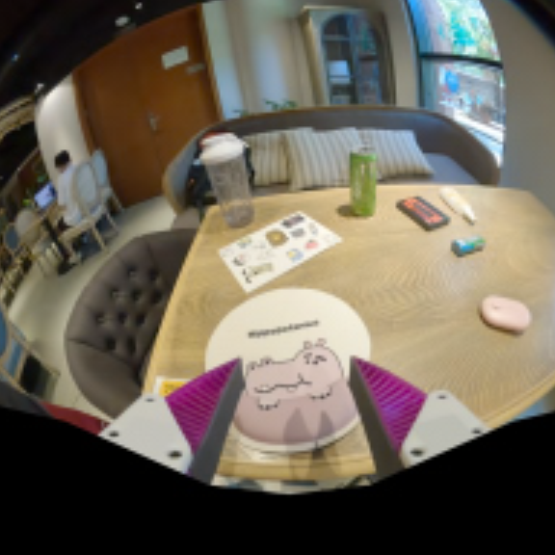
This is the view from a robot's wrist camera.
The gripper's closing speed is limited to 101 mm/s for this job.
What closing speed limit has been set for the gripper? 101 mm/s
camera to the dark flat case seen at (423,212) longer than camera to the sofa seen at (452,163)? No
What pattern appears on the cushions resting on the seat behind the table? Stripes
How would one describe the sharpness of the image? Somewhat blurry and low in resolution
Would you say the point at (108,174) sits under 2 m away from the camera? No
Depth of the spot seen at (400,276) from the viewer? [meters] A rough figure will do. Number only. 0.4
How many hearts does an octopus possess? An octopus possesses three hearts.
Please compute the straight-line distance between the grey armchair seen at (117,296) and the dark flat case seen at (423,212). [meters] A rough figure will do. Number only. 0.9
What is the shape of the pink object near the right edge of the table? It is a rounded oval.
